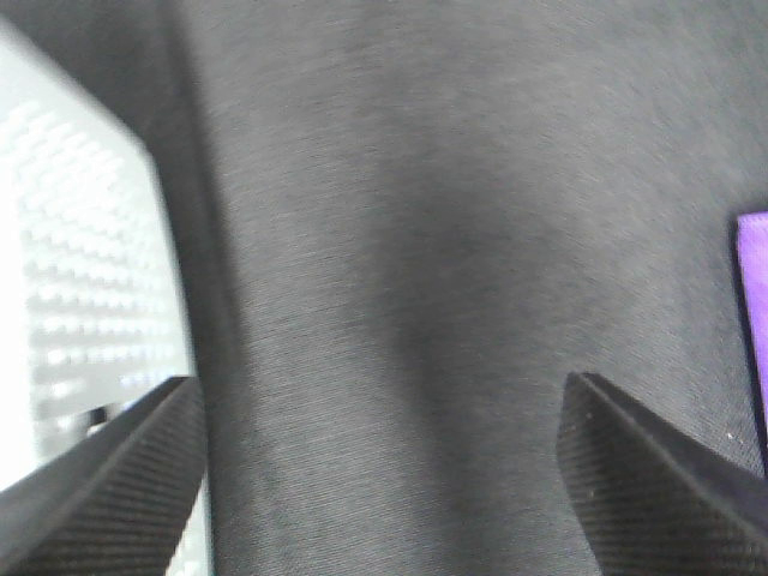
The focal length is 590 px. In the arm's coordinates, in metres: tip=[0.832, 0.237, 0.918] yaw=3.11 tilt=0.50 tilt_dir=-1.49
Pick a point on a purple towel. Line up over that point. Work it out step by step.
Purple towel: at (753, 225)
Going straight down, the gripper lands at: (395, 370)
Gap right in the image: about 0.176 m
Gap up in the image: about 0.076 m
Image right, in the arm's axes = (cos(yaw), sin(yaw)) = (cos(3.11), sin(3.11)) = (-1.000, 0.032)
Image up, in the arm's axes = (-sin(yaw), cos(yaw)) = (-0.032, -1.000)
Move = gap right * image right + gap up * image up = 0.176 * (-1.000, 0.032) + 0.076 * (-0.032, -1.000) = (-0.178, -0.070) m
Target = tip + move = (0.832, 0.237) + (-0.178, -0.070) = (0.654, 0.167) m
Length of the move = sqrt((-0.178)^2 + (-0.070)^2) = 0.191 m
Lined up already (within 0.02 m)? 0.191 >= 0.02, so no
